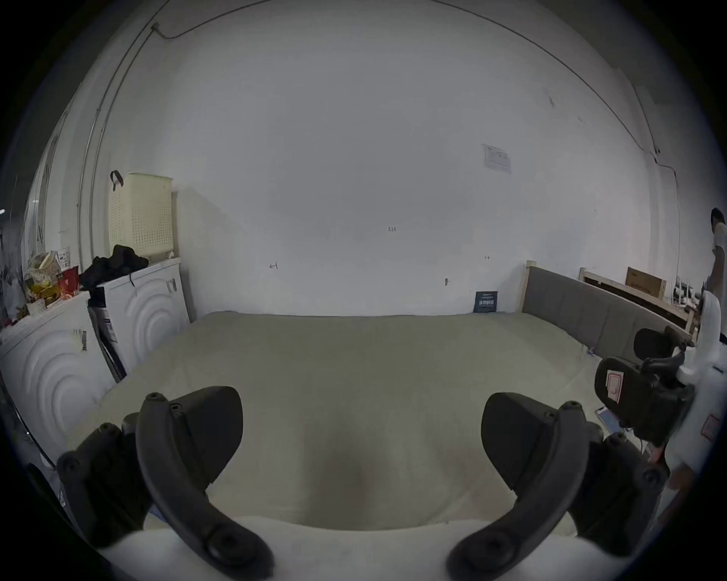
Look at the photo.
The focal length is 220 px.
camera to the surface at (269, 223) distance pls
(Unit: m) Digits only.
=> 1.055
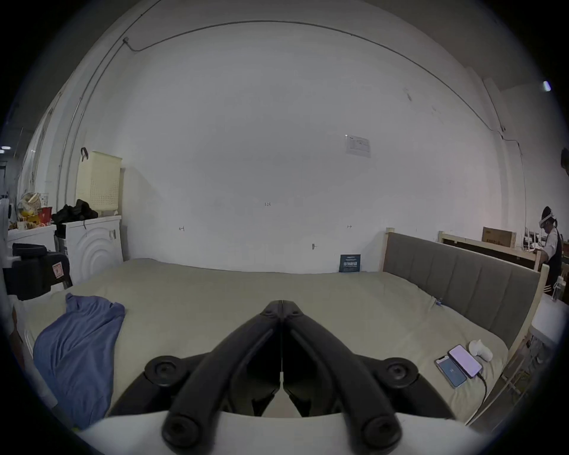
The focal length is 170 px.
camera to the surface at (300, 237) distance pls
(Unit: m) Digits only.
=> 1.189
